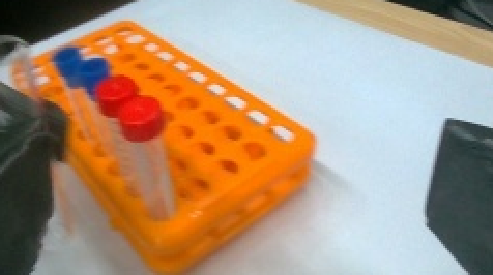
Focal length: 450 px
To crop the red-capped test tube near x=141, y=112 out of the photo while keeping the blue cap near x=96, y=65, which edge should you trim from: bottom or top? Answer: bottom
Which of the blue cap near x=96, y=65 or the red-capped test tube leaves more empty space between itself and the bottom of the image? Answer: the blue cap
